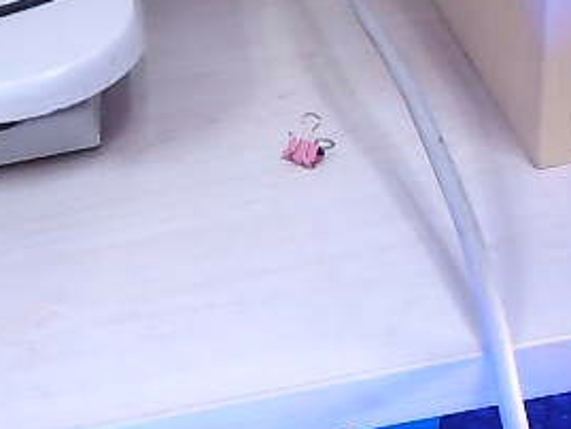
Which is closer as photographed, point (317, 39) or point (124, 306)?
point (124, 306)

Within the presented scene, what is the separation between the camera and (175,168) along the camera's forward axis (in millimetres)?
414

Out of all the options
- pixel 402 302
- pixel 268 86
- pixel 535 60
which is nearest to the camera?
pixel 402 302

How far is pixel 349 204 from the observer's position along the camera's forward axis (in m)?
0.377

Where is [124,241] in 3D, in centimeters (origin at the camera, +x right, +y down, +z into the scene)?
(-6.3, 1.0, 37.6)

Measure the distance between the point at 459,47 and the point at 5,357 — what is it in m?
0.257

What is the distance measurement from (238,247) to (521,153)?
11.7cm

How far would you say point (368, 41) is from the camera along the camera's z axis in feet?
1.587

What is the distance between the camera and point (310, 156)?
0.404 metres

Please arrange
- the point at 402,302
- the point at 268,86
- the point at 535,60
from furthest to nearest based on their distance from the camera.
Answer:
the point at 268,86
the point at 535,60
the point at 402,302

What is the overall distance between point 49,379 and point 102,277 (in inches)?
2.06

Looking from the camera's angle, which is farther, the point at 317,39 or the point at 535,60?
the point at 317,39

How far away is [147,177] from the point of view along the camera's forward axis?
0.410 metres

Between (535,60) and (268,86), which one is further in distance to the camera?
(268,86)

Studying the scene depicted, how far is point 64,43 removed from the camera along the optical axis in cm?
38.9

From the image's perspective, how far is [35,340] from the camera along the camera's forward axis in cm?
33.5

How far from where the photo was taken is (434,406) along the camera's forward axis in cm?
30.9

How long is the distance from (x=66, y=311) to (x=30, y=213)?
69 millimetres

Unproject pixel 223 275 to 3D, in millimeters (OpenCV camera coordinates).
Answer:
(-22, 22, 351)

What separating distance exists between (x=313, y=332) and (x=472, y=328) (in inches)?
2.01

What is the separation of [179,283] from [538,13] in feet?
0.520

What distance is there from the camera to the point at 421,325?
0.319 m

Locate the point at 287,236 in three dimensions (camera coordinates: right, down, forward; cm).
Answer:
(0.1, 0.8, 36.5)
